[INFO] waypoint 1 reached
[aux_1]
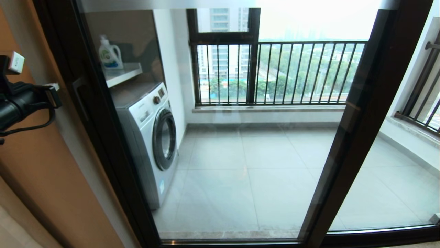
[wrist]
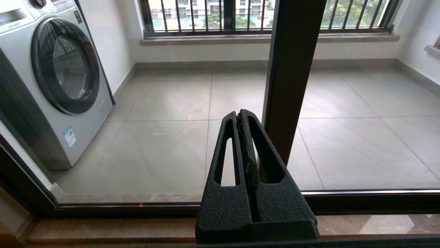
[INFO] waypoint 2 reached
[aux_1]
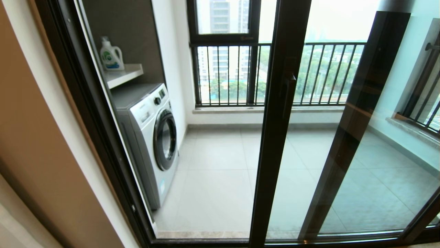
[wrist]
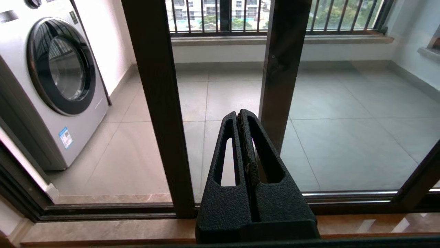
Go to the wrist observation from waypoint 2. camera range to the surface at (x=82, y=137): 1.35 m.
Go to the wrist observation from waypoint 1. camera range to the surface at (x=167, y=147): 1.40 m.
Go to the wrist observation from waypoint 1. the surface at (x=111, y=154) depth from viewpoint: 1.36 m.
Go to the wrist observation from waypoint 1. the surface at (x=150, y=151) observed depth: 1.37 m.
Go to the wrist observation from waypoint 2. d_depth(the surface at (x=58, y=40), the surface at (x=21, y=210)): 0.19 m.
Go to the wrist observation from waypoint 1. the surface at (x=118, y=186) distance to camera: 1.19 m.
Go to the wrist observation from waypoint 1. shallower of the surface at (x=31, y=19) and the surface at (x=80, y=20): The surface at (x=31, y=19).
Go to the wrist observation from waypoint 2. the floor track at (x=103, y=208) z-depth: 1.02 m.
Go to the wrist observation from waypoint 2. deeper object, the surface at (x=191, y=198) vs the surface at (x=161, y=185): The surface at (x=161, y=185).
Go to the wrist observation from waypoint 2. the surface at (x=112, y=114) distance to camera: 1.66 m.
